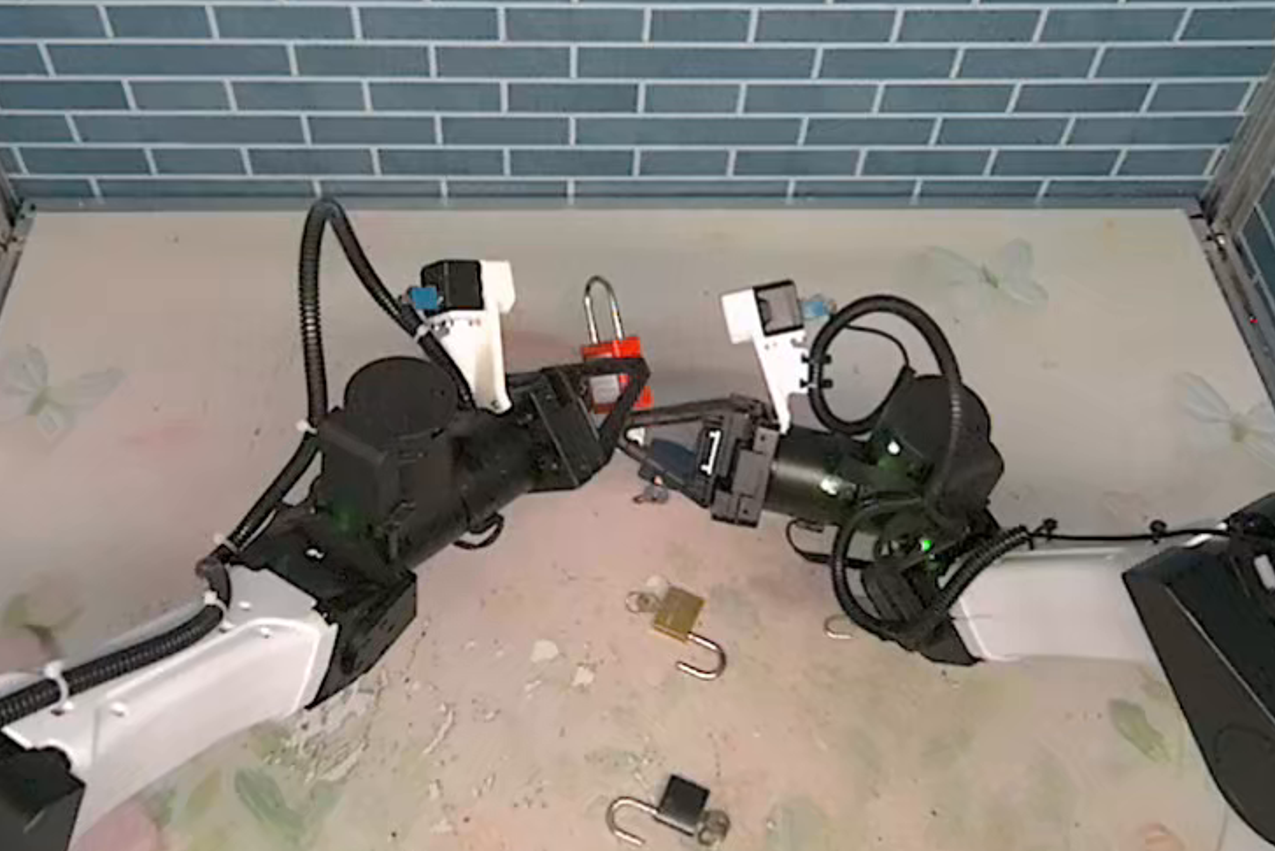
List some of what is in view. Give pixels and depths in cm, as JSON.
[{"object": "large brass padlock", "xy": [677, 607], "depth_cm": 96.8}, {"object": "black padlock", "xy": [688, 806], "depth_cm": 86.4}, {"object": "pink pencil case", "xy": [127, 841], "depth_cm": 82.9}]
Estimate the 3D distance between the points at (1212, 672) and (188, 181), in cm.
101.0
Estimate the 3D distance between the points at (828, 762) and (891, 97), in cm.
59.3
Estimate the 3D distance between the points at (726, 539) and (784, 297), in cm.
27.8
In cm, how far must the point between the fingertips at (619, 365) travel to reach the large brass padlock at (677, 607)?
24.3
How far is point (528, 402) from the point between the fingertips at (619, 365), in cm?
11.0
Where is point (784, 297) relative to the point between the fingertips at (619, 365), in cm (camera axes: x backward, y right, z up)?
2.8, 10.0, 4.3
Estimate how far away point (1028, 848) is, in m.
0.864
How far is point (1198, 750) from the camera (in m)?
0.545
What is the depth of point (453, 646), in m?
0.946
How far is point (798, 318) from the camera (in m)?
0.792
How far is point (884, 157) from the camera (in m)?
1.241
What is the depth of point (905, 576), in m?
0.755
